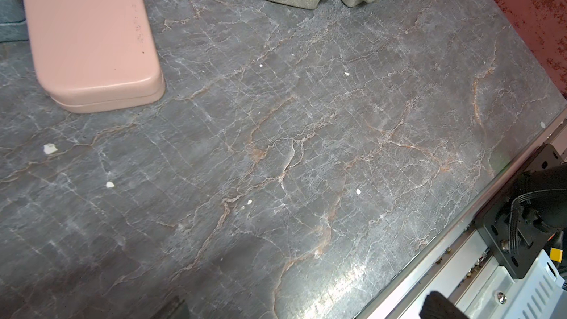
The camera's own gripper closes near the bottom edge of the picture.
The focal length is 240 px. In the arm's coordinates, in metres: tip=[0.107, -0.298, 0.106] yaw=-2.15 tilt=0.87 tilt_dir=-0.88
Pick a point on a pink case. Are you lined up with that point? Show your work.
Pink case: at (98, 70)
Spot straight below the gripper: (263, 285)
Error right in the picture ≈ -0.122 m
Error up in the picture ≈ 0.127 m
Picture right, in the arm's axes = (cos(yaw), sin(yaw)) = (cos(-2.15), sin(-2.15)) = (-0.547, -0.837)
Picture up, in the arm's axes = (-sin(yaw), cos(yaw)) = (0.837, -0.547)
Move = error right × picture right + error up × picture up = -0.122 × (-0.547, -0.837) + 0.127 × (0.837, -0.547) = (0.173, 0.033) m
New position = tip + move = (0.107, -0.298) + (0.173, 0.033) = (0.280, -0.265) m
Distance to move = √(0.173² + 0.033²) = 0.176 m
Lined up (within 0.02 m)? 0.176 ≥ 0.02, so no
